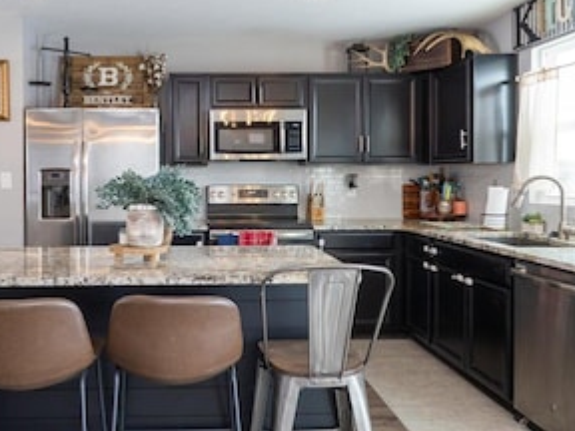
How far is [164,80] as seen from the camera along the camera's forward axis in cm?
651

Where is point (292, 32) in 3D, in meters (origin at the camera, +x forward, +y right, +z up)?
(6.57, 0.03, 1.42)

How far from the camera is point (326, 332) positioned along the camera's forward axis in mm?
2664

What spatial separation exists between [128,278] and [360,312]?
12.1ft

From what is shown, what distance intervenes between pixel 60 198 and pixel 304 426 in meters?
3.19

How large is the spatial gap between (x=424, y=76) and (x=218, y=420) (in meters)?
4.18

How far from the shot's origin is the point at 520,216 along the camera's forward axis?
574cm

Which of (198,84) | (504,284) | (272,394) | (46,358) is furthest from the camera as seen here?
(198,84)

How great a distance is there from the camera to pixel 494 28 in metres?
6.33

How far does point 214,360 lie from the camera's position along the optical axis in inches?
106

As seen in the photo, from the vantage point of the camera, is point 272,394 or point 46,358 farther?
point 272,394

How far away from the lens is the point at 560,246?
14.7ft

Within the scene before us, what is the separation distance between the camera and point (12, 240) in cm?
580

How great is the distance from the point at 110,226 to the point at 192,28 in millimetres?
1701

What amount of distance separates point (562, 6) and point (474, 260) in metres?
1.63

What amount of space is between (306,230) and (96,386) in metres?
3.26

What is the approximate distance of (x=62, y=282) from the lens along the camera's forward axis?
2.93 meters

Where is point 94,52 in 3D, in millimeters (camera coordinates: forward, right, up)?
(6746, -1597, 1339)

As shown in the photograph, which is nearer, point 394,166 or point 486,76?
point 486,76

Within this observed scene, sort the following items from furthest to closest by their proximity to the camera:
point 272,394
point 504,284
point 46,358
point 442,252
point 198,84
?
point 198,84 → point 442,252 → point 504,284 → point 272,394 → point 46,358

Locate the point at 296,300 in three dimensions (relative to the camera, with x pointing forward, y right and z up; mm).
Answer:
(3402, 35, -356)

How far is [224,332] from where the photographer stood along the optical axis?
105 inches
